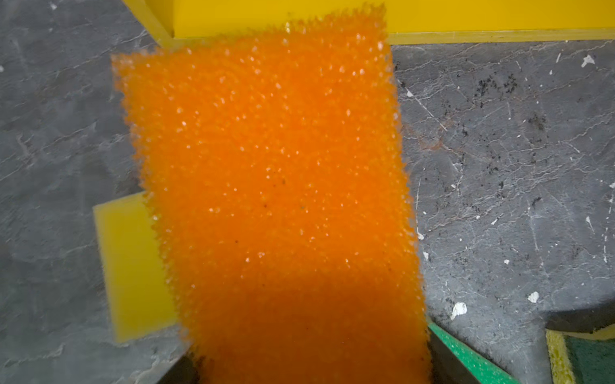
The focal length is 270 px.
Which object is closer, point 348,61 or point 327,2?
point 348,61

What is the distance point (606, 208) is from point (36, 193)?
1.275ft

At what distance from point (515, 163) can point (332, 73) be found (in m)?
0.185

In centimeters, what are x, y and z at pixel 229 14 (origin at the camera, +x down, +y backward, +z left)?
(-11.3, -18.5, 5.2)

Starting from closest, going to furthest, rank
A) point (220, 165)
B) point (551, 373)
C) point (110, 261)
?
1. point (220, 165)
2. point (110, 261)
3. point (551, 373)

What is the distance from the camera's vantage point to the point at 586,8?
18.7 centimetres

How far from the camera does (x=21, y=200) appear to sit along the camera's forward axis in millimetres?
184

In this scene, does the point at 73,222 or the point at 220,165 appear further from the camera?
the point at 73,222

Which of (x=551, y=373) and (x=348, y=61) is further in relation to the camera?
(x=551, y=373)

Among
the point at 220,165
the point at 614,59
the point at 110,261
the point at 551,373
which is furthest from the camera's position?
the point at 614,59

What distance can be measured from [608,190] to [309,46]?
245mm

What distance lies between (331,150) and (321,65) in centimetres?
1.9

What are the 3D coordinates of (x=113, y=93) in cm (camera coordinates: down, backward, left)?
(-6.4, -19.2, 13.4)

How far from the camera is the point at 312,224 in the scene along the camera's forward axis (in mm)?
67

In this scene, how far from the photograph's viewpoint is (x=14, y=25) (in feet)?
0.648

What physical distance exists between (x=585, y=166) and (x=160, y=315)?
0.952 ft

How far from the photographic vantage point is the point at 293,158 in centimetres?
6.6

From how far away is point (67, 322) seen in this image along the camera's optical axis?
0.175 metres

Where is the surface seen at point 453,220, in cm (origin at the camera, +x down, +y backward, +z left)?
(1.8, -18.1, -10.0)

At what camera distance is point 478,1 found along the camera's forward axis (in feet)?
0.613

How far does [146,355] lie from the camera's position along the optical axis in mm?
173

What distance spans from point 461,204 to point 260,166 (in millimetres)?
167

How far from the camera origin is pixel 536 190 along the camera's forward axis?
18.3cm
